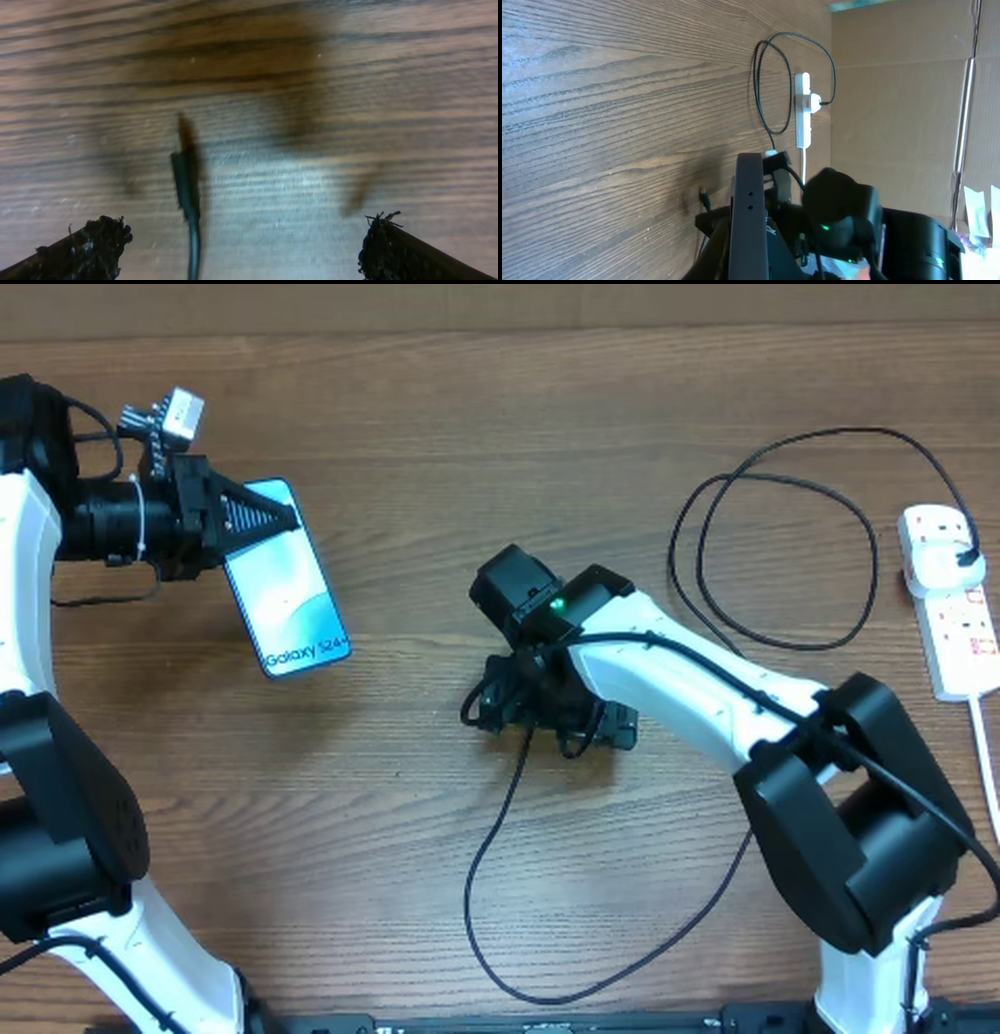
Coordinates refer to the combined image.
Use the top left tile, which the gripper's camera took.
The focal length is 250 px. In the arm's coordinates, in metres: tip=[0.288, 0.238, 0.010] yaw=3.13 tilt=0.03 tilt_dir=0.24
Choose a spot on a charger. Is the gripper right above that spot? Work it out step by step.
Charger: at (185, 183)
Where the gripper would land: (247, 202)
Error right in the image: about -0.024 m
Error up in the image: about 0.013 m
Image right, in the arm's axes = (cos(yaw), sin(yaw)) = (cos(3.13), sin(3.13)) = (-1.000, 0.012)
Image up, in the arm's axes = (-sin(yaw), cos(yaw)) = (-0.012, -1.000)
Move = error right * image right + error up * image up = -0.024 * (-1.000, 0.012) + 0.013 * (-0.012, -1.000) = (0.024, -0.013) m
New position = tip + move = (0.288, 0.238) + (0.024, -0.013) = (0.312, 0.225) m
Length of the move = sqrt(0.024^2 + (-0.013)^2) = 0.027 m
Lined up (within 0.02 m)? 0.027 >= 0.02, so no
